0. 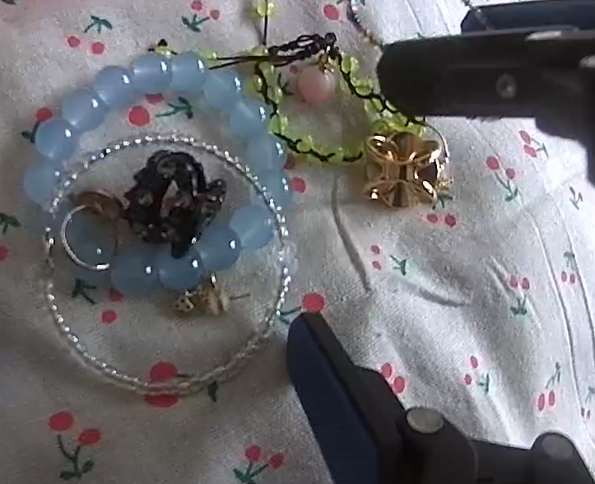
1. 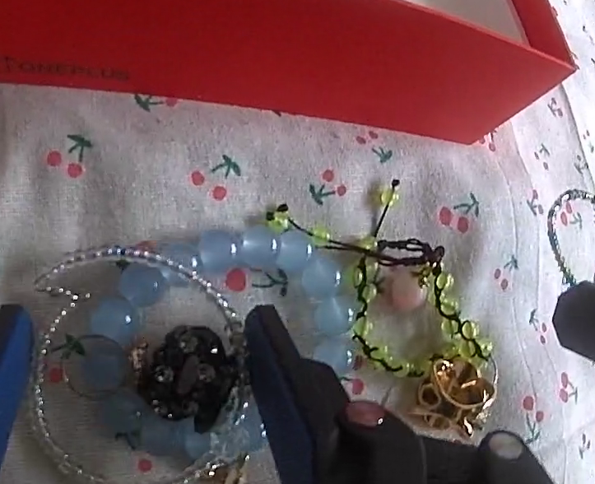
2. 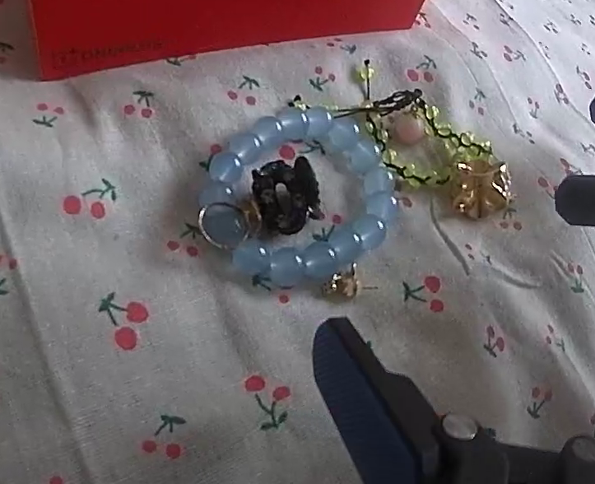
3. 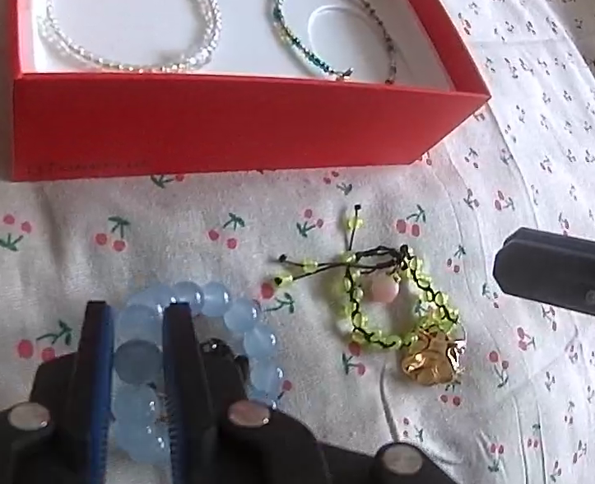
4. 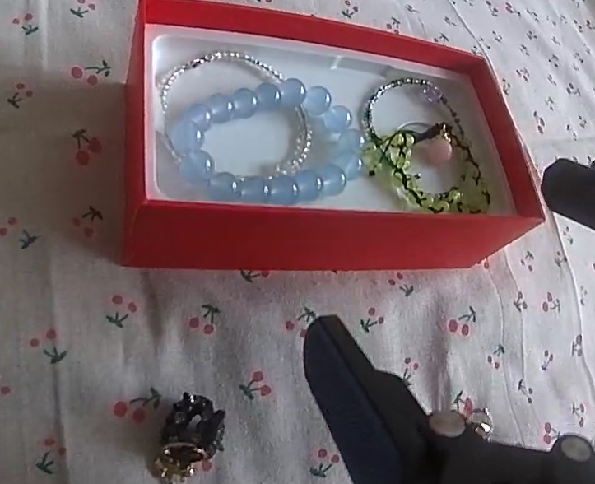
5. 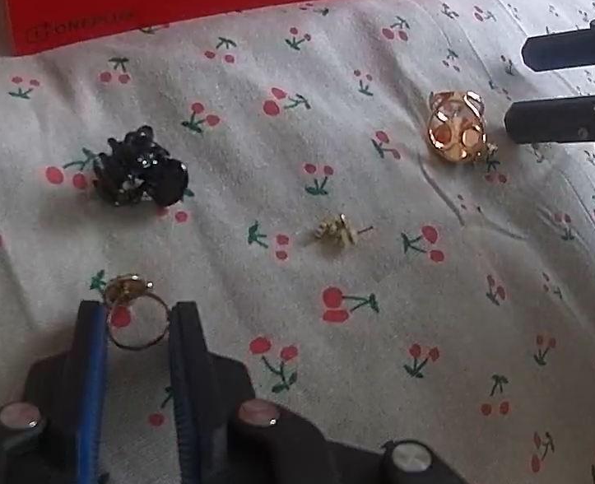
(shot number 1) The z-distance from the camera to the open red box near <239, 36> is 4.5 inches.
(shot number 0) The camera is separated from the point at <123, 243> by 4.6 inches.
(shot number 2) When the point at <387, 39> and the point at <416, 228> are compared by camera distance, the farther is the point at <387, 39>.
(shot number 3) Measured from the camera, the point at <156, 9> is 6.1 inches away.
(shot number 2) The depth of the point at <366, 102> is 7.9 inches.
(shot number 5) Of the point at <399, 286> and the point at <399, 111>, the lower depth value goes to the point at <399, 286>.
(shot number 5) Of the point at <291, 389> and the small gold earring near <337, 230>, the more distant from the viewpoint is the small gold earring near <337, 230>.
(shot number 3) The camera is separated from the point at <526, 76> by 13.5 inches.
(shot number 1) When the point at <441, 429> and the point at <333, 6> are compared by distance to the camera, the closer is the point at <333, 6>.
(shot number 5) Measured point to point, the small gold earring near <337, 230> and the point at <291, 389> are 2.1 inches apart.
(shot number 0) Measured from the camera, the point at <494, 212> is 6.5 inches away.
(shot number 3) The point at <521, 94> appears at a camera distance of 12.9 inches.
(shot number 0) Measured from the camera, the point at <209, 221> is 4.9 inches away.
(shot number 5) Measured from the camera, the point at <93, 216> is 5.2 inches away.
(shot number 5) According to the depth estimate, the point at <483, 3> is 10.4 inches from the camera.
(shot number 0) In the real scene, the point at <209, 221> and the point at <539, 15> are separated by 4.8 inches, point to point.
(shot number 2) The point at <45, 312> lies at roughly 4.9 inches from the camera.
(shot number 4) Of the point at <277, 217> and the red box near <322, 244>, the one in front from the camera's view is the point at <277, 217>.
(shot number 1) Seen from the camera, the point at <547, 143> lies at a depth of 8.5 inches.
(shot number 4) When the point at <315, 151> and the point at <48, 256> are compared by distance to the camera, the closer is the point at <48, 256>.
